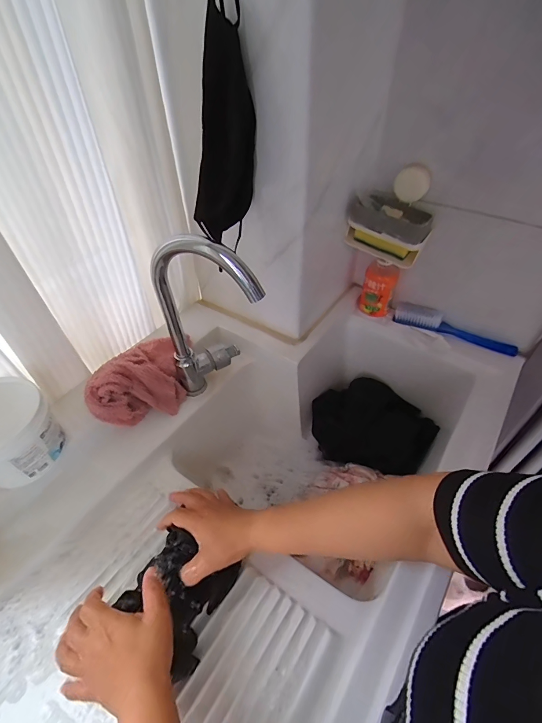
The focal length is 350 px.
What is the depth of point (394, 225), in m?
0.590
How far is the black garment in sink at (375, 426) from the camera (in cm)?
73.5
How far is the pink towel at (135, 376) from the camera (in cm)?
61.3
